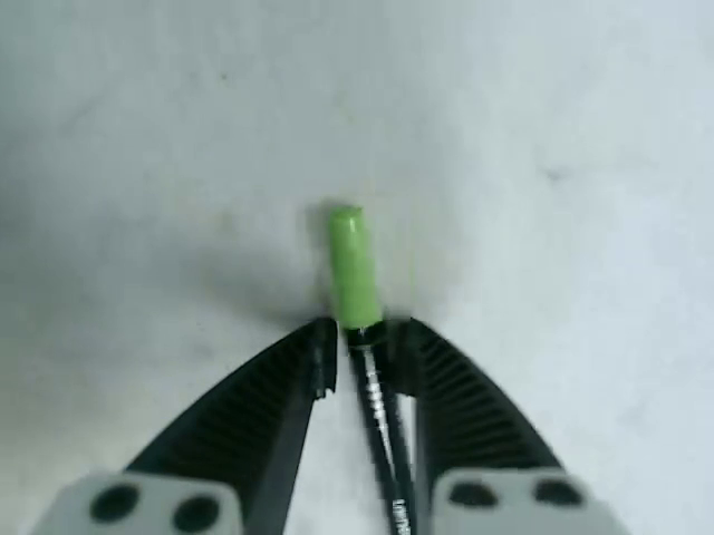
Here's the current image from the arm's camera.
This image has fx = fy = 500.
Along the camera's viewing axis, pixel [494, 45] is 108 millimetres out.
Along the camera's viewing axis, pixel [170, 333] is 129 millimetres out.
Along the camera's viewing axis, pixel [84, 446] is 139 millimetres out.
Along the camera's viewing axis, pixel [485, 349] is 136 millimetres out.
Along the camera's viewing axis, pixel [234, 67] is 108 millimetres out.
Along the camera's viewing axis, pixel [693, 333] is 137 millimetres out.
